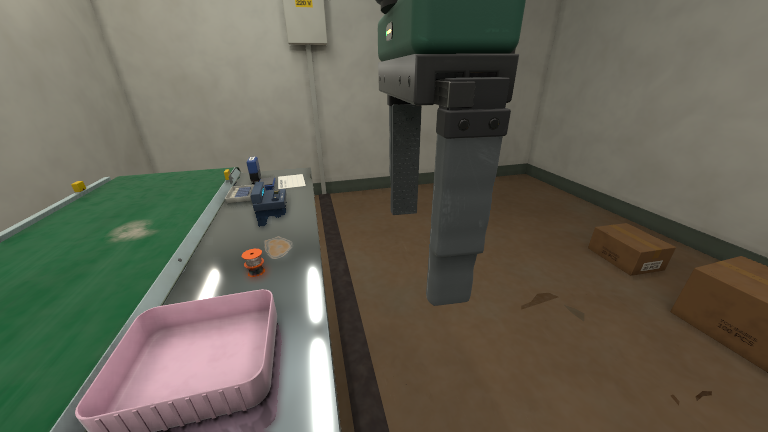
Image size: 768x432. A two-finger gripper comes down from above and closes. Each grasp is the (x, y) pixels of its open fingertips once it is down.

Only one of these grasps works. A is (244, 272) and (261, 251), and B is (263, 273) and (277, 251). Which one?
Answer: A

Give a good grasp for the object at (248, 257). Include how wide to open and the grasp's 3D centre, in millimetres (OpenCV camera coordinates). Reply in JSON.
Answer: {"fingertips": [[238, 265], [268, 257]], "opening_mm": 54, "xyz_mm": [-250, 87, 561]}

